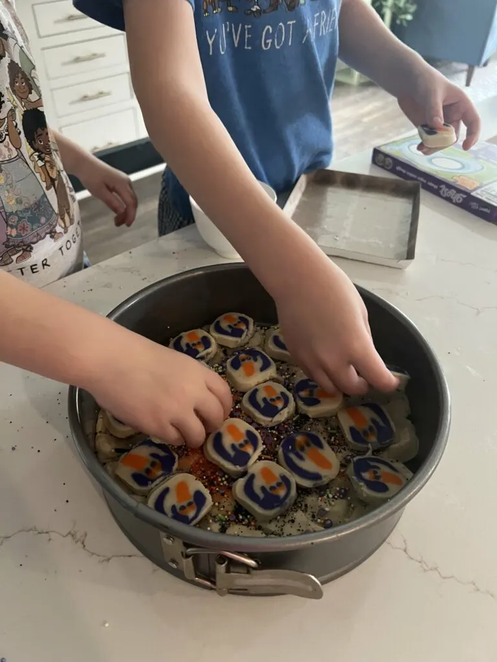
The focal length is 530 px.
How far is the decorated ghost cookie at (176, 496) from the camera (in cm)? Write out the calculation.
Edge pixels: (157, 485), (209, 511)
Actual size ≈ 4.8 cm
Size in pixels = √((209 - 157)² + (511 - 485)²) = 58 px
Distance from the camera = focal length × actual size / size in pixels = 530 × 4.8 / 58 = 43.9 cm
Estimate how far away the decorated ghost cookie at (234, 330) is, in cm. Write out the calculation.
Edge pixels: (209, 330), (254, 330)
Actual size ≈ 5.2 cm
Size in pixels = 254 - 209 = 45 px
Distance from the camera = focal length × actual size / size in pixels = 530 × 5.2 / 45 = 61.2 cm
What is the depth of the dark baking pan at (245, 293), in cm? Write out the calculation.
Edge pixels: (68, 415), (451, 415)
Actual size ≈ 29.0 cm
Size in pixels = 451 - 68 = 383 px
Distance from the camera = focal length × actual size / size in pixels = 530 × 29.0 / 383 = 40.1 cm
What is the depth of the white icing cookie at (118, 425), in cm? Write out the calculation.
Edge pixels: (102, 412), (137, 434)
Actual size ≈ 3.9 cm
Size in pixels = √((137 - 102)² + (434 - 412)²) = 41 px
Distance from the camera = focal length × actual size / size in pixels = 530 × 3.9 / 41 = 50.4 cm
